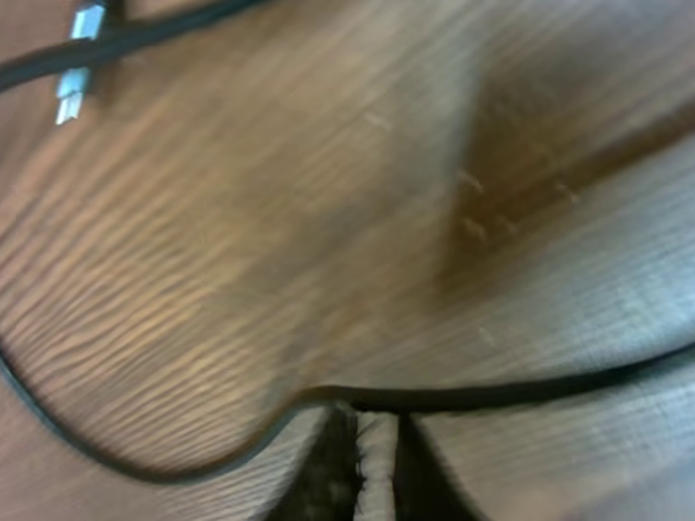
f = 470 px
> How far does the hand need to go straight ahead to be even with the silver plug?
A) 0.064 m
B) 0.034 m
A)
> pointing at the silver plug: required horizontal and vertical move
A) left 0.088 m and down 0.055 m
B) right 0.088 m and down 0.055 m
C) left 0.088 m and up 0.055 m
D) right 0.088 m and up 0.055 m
C)
